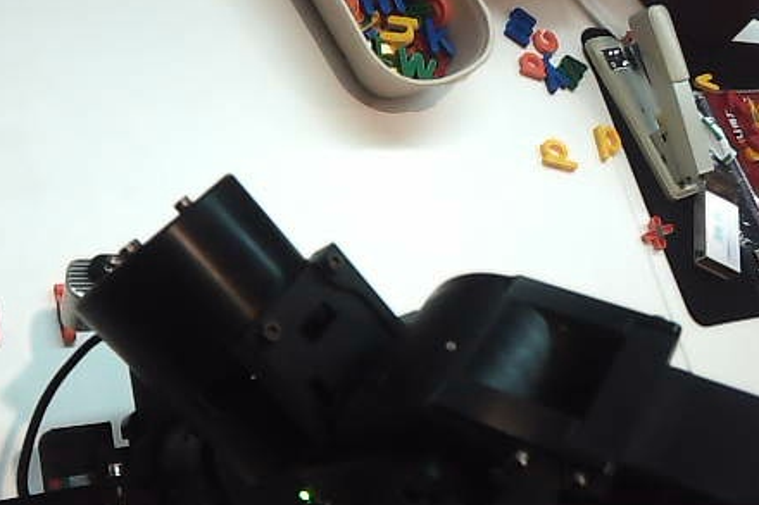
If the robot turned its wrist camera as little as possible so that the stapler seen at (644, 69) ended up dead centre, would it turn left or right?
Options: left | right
right

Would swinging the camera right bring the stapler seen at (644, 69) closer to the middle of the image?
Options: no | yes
yes

